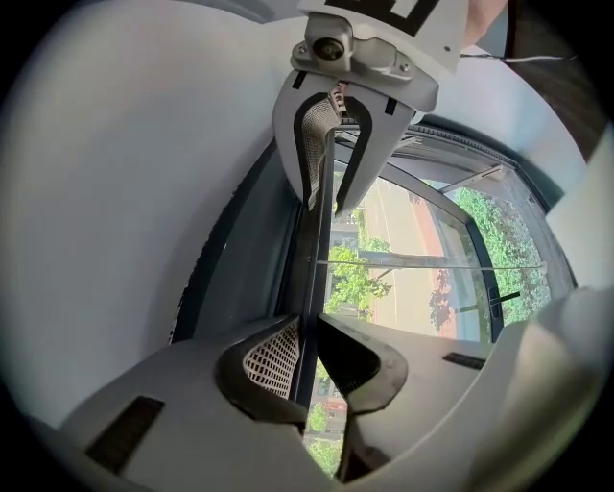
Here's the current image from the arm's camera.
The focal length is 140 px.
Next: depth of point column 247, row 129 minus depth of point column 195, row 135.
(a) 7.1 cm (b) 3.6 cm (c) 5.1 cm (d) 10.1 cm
a

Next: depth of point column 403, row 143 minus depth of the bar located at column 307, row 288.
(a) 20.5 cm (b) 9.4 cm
a

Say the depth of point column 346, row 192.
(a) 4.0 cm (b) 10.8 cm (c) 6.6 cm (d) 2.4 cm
b

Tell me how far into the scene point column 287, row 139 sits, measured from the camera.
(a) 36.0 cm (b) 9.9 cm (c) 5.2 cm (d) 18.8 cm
b

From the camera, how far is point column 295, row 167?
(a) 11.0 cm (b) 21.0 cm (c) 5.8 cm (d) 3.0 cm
a

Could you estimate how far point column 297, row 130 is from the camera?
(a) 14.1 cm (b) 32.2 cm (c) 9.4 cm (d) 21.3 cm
c

